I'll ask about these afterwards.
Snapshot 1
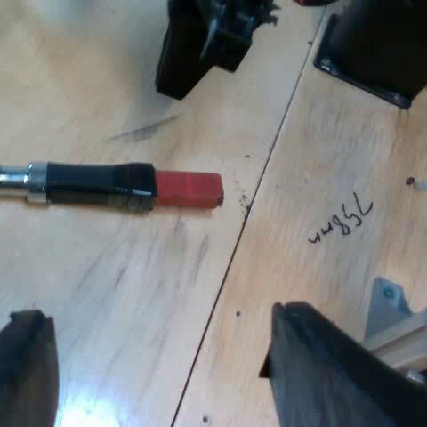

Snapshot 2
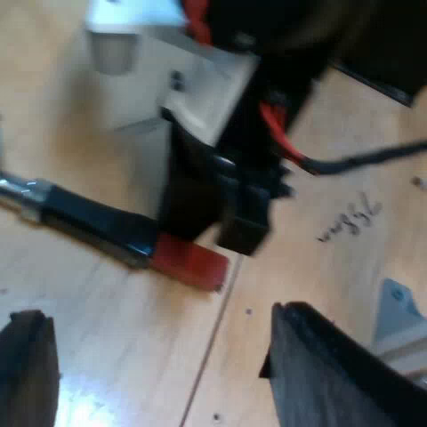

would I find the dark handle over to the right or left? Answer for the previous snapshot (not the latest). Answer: Left.
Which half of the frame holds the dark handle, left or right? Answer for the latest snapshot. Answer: Left.
